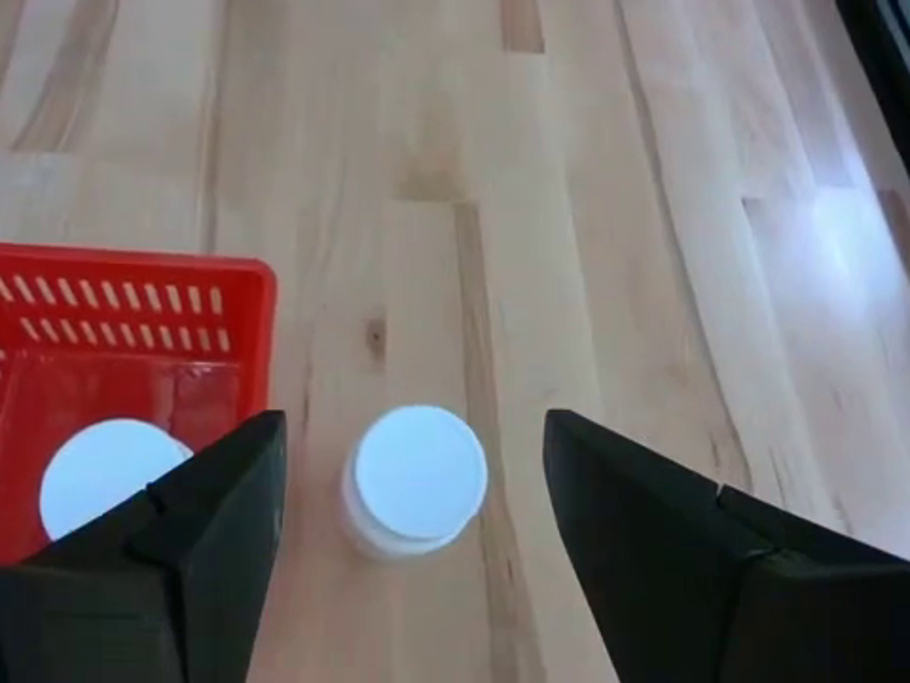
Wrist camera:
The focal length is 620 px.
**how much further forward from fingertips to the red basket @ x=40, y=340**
About 119 millimeters along the axis.

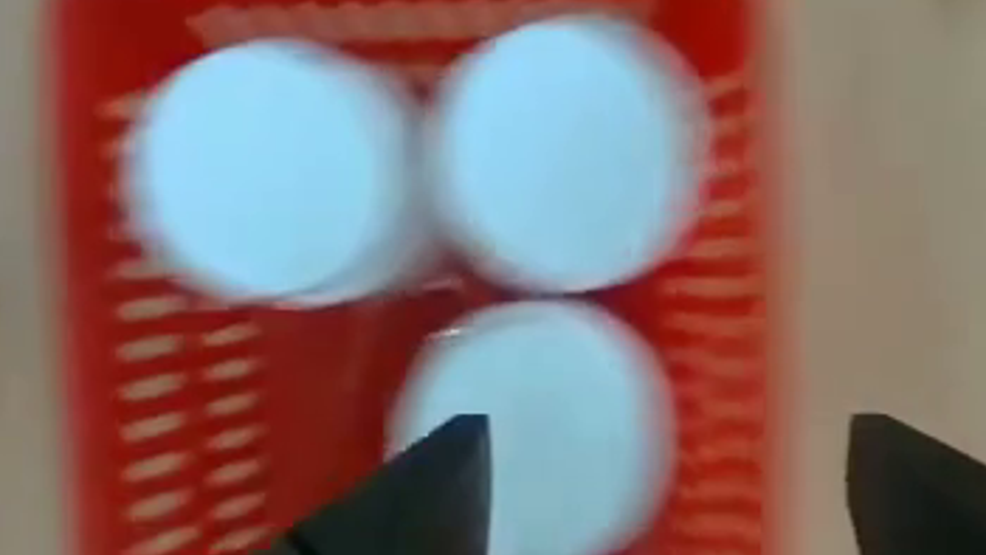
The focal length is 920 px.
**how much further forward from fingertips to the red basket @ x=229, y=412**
About 63 millimeters along the axis.

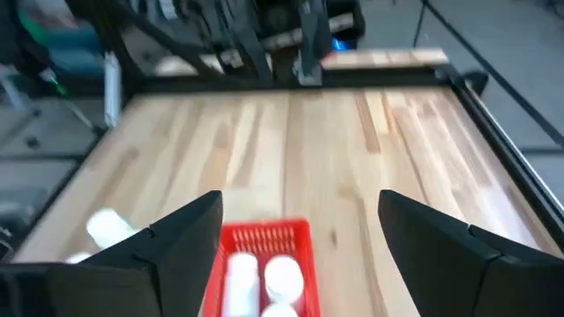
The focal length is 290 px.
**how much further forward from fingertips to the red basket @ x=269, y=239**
About 207 millimeters along the axis.

